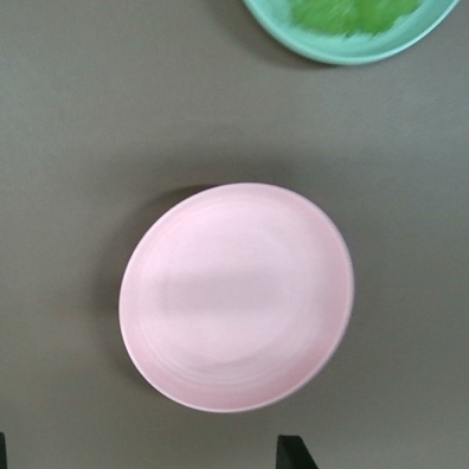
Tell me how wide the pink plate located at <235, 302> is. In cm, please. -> 19.8 centimetres
